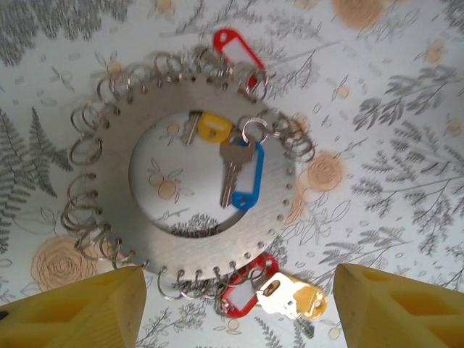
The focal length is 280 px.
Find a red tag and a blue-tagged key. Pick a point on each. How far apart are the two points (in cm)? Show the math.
Red tag: at (239, 300), depth ≈ 19.0 cm
Blue-tagged key: at (245, 199), depth ≈ 19.6 cm
Gap across the image ≈ 6.8 cm
Depth gap = 19.6 - 19.0 = 0.6 cm
Distance = sqrt(gap across the image^2 + depth gap^2) = sqrt(6.8^2 + 0.6^2) = 6.8 cm
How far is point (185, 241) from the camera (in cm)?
18.7
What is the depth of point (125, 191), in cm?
18.5
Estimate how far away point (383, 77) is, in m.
0.225
